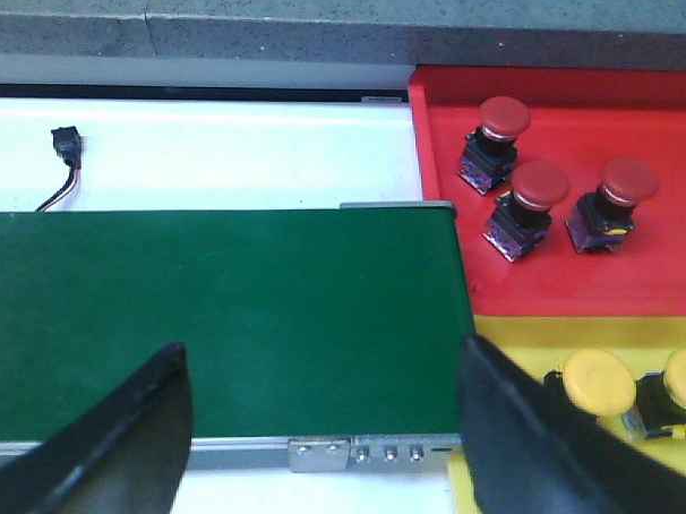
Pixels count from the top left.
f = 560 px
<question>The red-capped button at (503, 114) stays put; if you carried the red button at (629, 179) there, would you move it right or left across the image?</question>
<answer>Left.</answer>
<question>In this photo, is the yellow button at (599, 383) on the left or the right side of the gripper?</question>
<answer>Right.</answer>
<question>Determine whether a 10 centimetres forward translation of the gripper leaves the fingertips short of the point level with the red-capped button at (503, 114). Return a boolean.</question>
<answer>True</answer>
